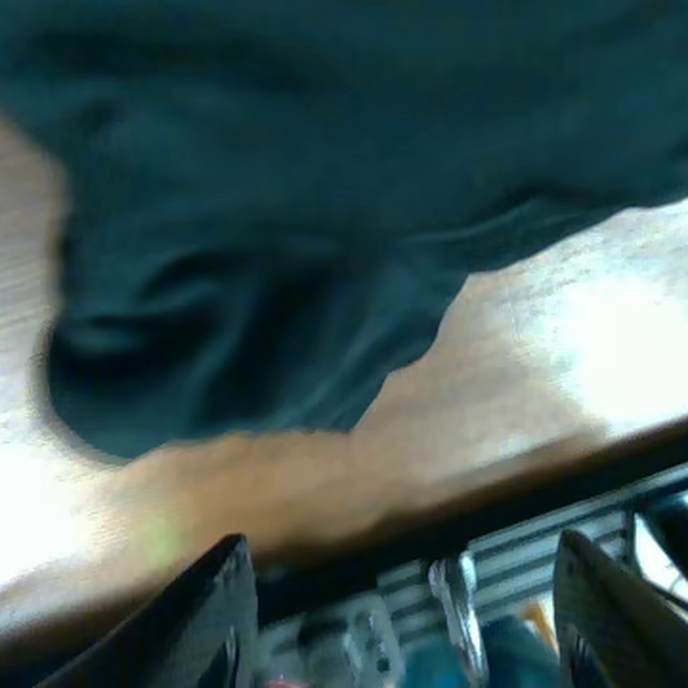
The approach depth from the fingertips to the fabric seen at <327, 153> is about 133 mm.
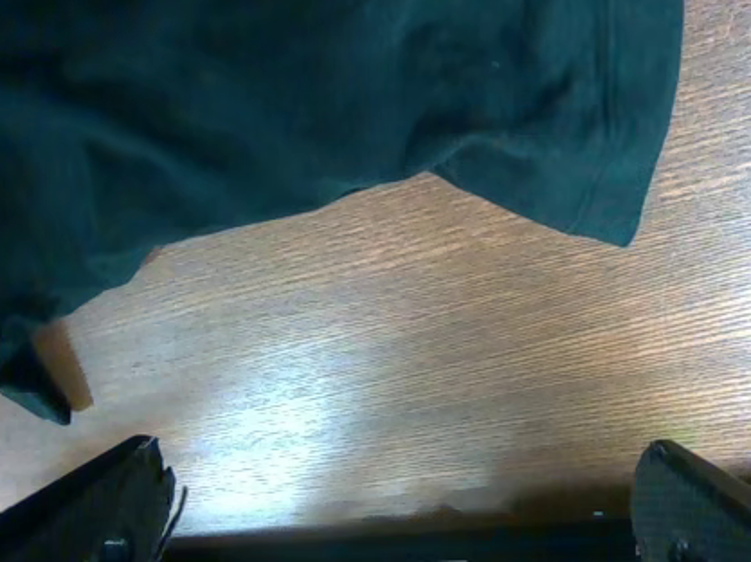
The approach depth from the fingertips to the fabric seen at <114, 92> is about 183 mm.
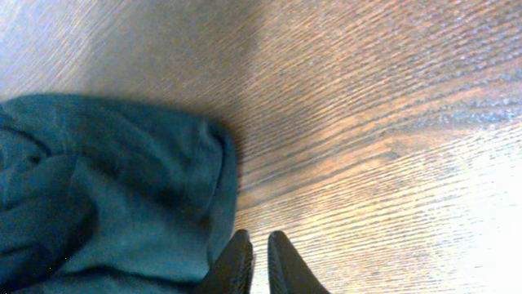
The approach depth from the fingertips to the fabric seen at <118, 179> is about 114 mm.
